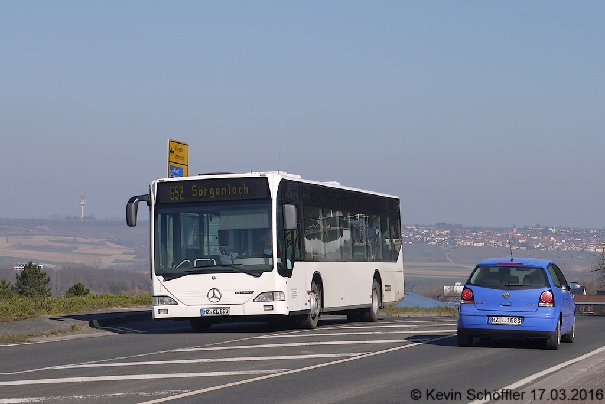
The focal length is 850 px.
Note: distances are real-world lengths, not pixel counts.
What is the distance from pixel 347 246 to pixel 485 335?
26.4 feet

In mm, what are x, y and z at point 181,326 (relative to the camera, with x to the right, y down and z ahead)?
(-3247, 3326, 22703)

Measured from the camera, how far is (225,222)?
58.1ft

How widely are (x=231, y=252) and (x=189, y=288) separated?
3.74 feet

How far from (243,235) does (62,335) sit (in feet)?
15.6

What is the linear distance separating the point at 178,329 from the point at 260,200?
17.1 feet

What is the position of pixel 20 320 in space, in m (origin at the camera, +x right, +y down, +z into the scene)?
(-6.67, 2.81, 20.11)

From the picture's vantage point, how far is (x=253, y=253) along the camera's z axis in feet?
57.7

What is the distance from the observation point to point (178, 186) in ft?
59.6

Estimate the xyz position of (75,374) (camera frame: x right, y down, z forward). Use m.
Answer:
(-3.03, 2.31, 11.33)

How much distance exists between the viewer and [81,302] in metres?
25.9

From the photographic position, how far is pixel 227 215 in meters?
17.8

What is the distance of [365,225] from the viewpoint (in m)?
23.6

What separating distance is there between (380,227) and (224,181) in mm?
8075

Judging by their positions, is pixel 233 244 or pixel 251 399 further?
pixel 233 244

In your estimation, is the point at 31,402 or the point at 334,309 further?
the point at 334,309

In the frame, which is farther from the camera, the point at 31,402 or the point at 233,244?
the point at 233,244

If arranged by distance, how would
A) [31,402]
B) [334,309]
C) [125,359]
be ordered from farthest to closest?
[334,309] > [125,359] > [31,402]

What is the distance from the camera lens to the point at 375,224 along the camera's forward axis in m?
24.5

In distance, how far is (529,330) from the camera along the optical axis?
14.1m

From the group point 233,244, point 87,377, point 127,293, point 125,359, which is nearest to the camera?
point 87,377

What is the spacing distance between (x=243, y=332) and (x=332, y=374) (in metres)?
8.13

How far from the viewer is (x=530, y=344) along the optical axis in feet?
51.6
